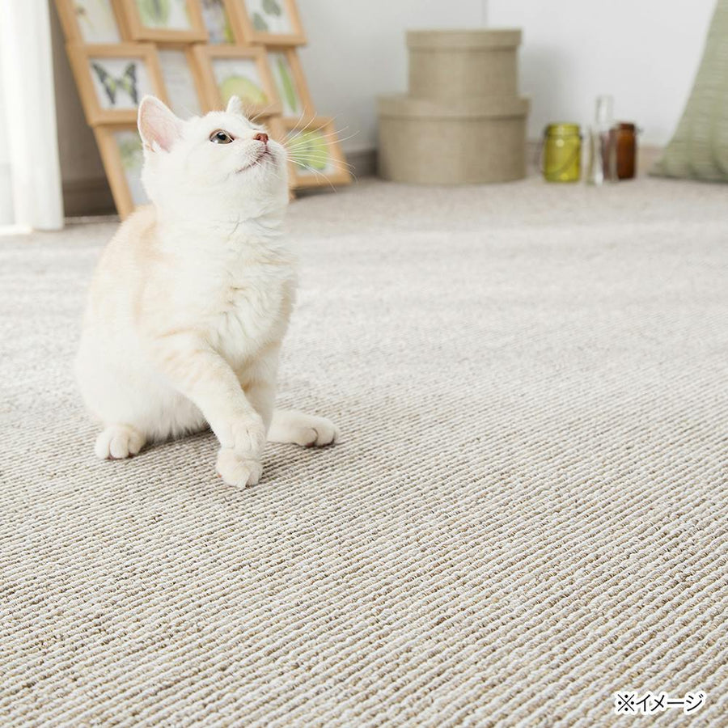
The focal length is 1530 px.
In the real world, how long is the amber glass bottle located at (624, 151)?

0.14 m

Estimate the true distance between the clear glass bottle located at (600, 141) and the green glass jar located at (562, 153).

0.10 m

Estimate the distance from the camera to the clear glass bottle located at (600, 141).

3.65 m

